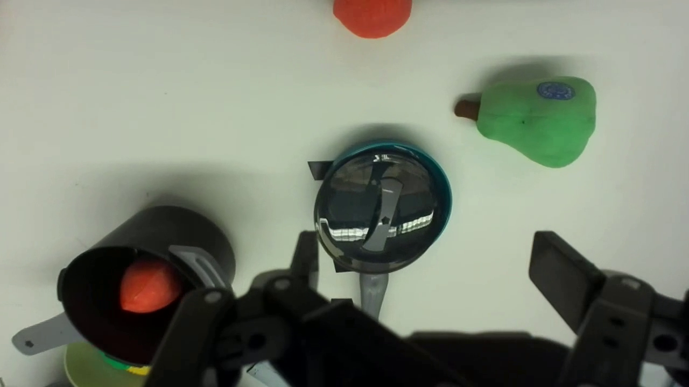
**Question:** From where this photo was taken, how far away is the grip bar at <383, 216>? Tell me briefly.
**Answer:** I'd estimate 336 mm.

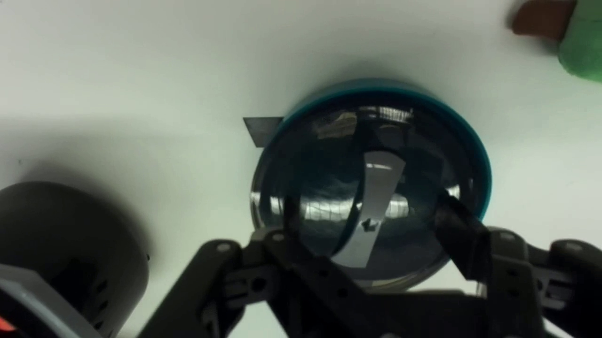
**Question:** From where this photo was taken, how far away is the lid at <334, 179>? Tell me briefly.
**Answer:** I'd estimate 178 mm.

